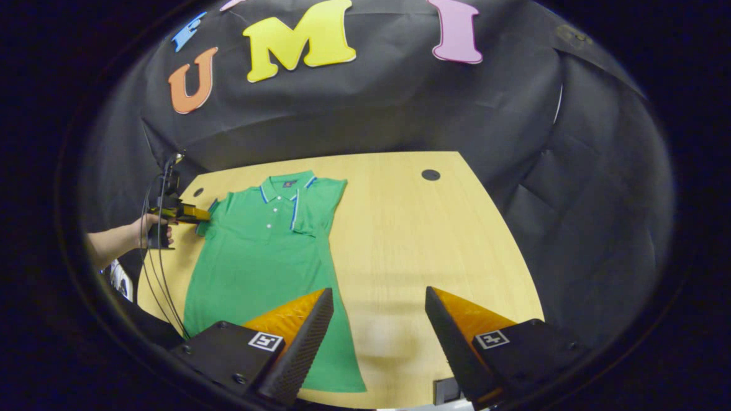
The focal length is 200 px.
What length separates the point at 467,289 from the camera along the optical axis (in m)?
0.28

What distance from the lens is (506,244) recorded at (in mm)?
333

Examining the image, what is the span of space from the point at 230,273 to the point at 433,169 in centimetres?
62.2

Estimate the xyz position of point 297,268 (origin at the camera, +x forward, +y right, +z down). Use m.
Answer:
(0.346, -0.129, 0.134)

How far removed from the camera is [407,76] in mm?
440

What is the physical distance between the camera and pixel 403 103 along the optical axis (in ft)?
1.68

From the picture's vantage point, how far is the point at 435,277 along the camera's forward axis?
0.31 metres

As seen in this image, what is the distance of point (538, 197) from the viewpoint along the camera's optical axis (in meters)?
0.61

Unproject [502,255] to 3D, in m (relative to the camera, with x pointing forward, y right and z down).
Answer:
(0.317, 0.267, 0.113)

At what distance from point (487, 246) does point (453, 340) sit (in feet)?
1.10

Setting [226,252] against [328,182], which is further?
[328,182]

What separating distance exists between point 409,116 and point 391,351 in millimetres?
651

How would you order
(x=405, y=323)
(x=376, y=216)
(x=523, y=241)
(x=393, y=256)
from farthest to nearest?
(x=523, y=241) > (x=376, y=216) > (x=393, y=256) > (x=405, y=323)

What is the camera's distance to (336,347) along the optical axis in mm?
226

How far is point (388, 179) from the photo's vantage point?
550 mm

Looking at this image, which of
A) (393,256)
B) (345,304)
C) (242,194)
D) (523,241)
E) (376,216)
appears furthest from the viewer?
(523,241)

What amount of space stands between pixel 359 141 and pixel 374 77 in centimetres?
24.5

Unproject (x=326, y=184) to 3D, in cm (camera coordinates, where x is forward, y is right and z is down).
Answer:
(55.0, -10.8, -6.6)

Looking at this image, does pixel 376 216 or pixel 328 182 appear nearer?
pixel 376 216

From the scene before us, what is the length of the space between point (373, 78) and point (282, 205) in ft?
1.53

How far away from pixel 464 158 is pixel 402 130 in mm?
260

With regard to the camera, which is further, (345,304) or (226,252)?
(226,252)

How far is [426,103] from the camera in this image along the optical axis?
50.5 centimetres
